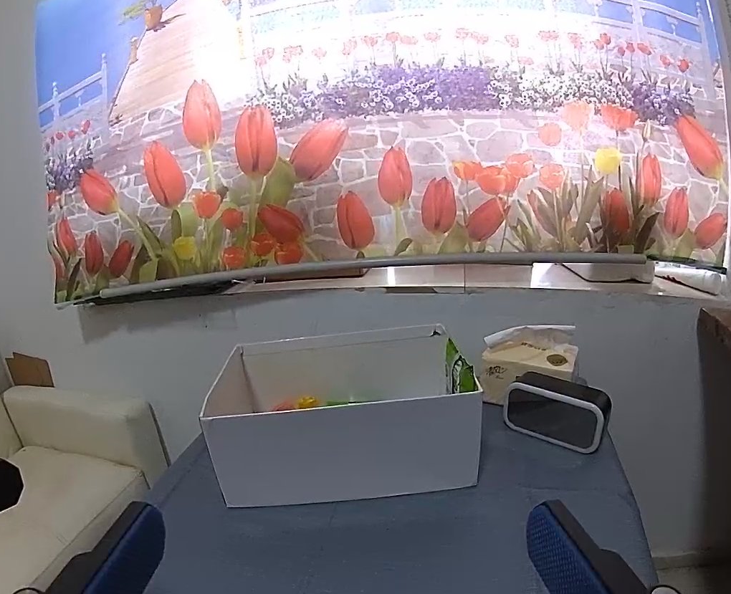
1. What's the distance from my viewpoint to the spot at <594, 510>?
0.376 meters
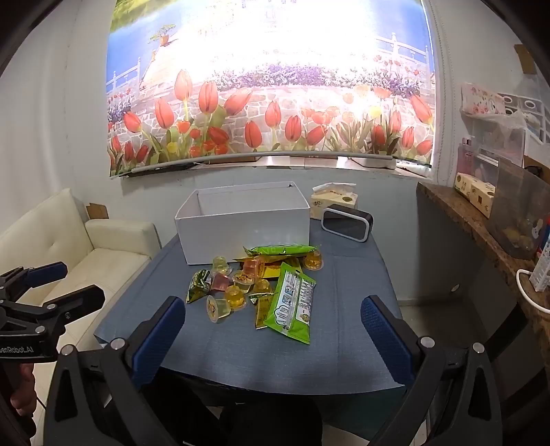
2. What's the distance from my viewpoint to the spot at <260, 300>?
0.343 meters
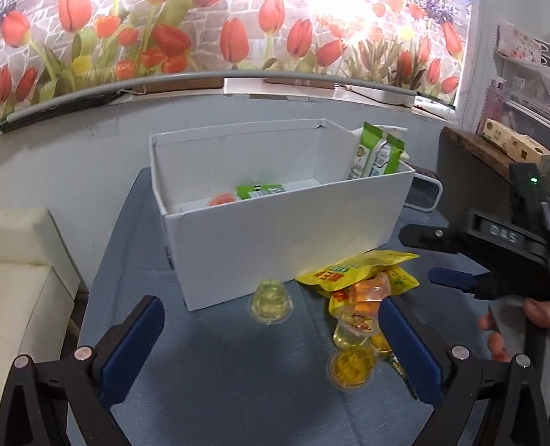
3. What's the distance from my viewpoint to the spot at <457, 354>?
0.061 meters
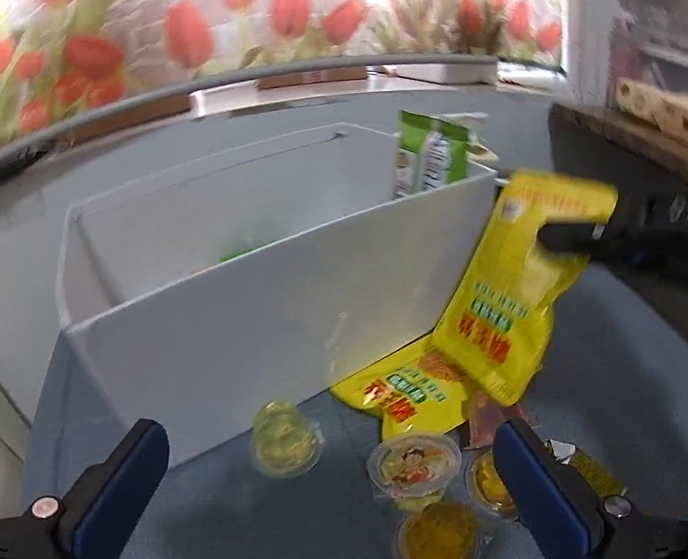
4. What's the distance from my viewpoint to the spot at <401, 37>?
0.539 meters
